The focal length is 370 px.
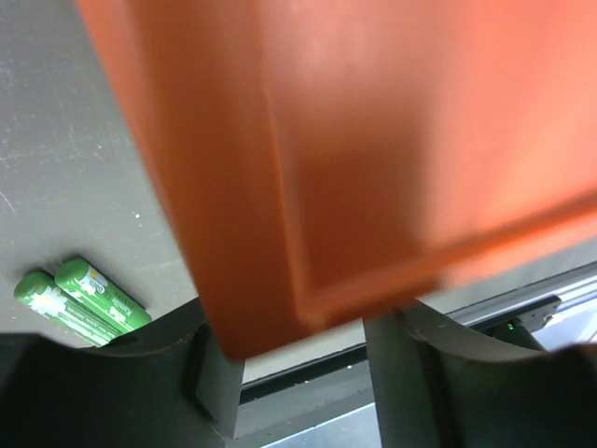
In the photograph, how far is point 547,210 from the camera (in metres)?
0.077

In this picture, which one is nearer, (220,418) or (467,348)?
(467,348)

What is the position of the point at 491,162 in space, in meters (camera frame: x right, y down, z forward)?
(0.033, -0.011, 0.064)

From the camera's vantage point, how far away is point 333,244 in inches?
2.47

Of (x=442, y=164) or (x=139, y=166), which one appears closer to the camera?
(x=442, y=164)

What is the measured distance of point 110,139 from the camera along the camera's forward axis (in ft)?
0.583

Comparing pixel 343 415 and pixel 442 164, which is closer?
pixel 442 164

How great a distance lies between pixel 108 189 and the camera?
0.193 meters

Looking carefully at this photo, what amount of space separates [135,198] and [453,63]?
0.620 ft

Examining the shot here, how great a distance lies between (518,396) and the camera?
0.041 meters

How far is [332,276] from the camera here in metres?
0.067

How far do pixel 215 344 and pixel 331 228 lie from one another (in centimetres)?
4.6

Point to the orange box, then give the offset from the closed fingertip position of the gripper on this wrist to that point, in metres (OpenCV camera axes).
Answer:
(373, 141), offset (0.010, -0.032, -0.095)

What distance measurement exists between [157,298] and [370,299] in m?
0.218

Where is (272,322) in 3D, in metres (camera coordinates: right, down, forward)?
(-0.006, 0.018, 0.067)

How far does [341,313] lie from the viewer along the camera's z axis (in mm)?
71

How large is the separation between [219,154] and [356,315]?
0.044 metres

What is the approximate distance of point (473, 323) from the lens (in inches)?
18.10
